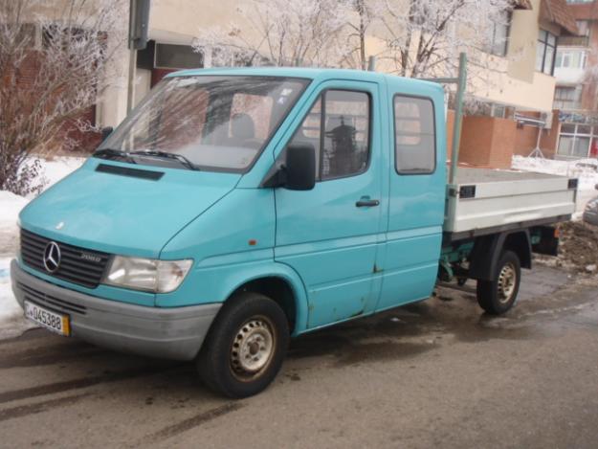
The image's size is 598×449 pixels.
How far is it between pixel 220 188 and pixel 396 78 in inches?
79.6

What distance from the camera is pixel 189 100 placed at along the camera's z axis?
5.37 meters

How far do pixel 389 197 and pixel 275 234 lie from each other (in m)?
1.25

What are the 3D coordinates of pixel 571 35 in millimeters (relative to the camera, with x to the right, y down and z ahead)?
(14868, -10277, 38500)

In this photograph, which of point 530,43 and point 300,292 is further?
point 530,43

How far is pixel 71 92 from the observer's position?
1101cm

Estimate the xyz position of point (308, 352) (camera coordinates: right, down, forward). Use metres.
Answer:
(0.08, 1.05, 5.77)

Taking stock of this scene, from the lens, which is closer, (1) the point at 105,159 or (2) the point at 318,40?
(1) the point at 105,159

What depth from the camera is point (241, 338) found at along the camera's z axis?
15.0ft

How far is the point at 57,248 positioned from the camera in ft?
14.4

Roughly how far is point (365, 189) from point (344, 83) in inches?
31.0

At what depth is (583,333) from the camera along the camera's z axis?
22.6 feet

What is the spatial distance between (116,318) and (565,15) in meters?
37.5

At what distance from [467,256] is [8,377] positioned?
14.9 ft

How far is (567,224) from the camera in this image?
1218 cm

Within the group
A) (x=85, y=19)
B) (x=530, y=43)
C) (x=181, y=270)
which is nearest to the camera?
(x=181, y=270)

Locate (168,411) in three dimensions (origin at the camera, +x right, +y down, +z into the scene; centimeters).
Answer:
(-82, 117, 445)

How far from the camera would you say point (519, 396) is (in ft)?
16.6

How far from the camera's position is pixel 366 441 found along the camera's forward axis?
4184mm

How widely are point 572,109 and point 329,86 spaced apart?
196ft

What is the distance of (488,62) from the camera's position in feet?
59.0

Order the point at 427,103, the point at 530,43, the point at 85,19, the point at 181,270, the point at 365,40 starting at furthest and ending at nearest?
the point at 530,43, the point at 365,40, the point at 85,19, the point at 427,103, the point at 181,270

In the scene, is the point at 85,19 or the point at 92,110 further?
the point at 92,110
